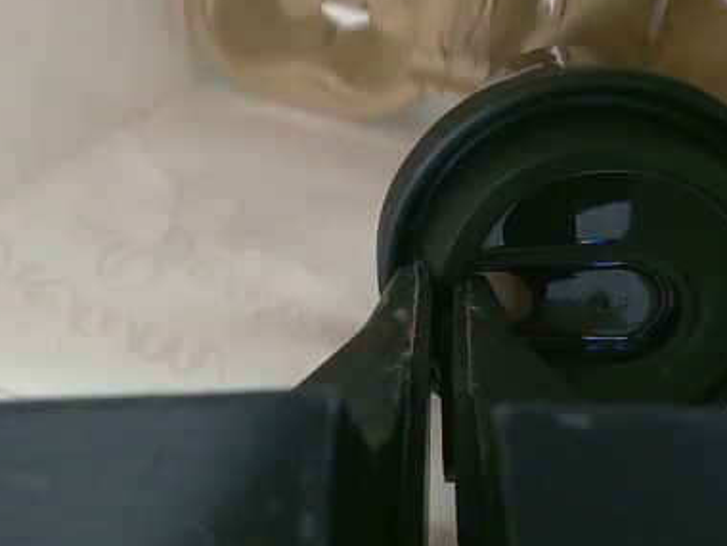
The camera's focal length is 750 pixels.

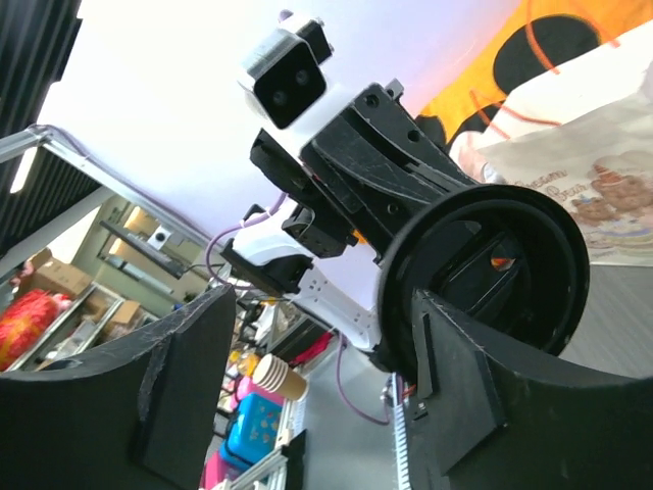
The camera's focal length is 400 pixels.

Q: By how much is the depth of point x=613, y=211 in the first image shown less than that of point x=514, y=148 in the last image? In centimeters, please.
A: 35.5 centimeters
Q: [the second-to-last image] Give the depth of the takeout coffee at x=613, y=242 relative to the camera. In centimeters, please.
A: 13.4 centimeters
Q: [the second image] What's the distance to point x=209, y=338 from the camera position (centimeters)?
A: 11.4 centimeters
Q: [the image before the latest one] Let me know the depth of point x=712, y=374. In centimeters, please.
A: 14.2 centimeters
